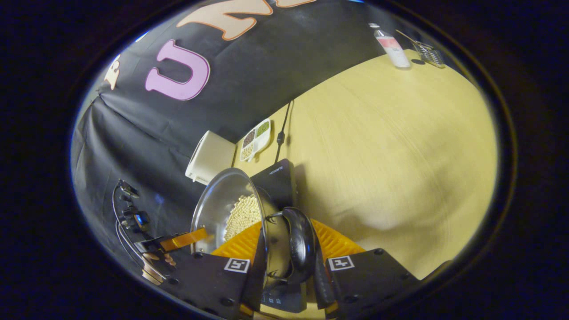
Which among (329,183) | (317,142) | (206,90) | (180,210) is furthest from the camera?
(180,210)

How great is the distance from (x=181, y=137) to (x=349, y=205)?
0.749m

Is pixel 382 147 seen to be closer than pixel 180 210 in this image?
Yes

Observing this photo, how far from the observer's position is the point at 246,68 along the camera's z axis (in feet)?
1.133

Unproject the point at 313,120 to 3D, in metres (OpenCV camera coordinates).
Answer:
(0.078, -0.133, 0.361)

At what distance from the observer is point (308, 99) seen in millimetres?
430

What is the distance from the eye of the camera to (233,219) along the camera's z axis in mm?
260

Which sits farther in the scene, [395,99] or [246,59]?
[246,59]

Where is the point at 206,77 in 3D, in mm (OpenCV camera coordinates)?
(-267, -338, 344)

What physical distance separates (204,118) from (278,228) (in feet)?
1.890

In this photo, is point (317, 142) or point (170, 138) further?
point (170, 138)

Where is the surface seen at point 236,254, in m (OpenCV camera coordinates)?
(-0.032, 0.070, 0.073)

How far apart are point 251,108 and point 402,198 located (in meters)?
0.547

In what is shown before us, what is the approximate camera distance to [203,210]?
0.919ft

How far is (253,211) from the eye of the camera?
22.9 cm

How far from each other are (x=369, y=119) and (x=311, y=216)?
24.4 cm

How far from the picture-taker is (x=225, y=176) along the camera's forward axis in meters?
0.265

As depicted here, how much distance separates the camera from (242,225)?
23.9cm

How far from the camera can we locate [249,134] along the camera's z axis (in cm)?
56.9

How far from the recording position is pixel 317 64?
0.348m

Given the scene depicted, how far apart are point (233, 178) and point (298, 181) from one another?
0.441ft

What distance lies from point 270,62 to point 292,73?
8.4cm

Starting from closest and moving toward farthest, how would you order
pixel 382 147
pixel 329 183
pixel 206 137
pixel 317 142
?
pixel 382 147 < pixel 329 183 < pixel 317 142 < pixel 206 137
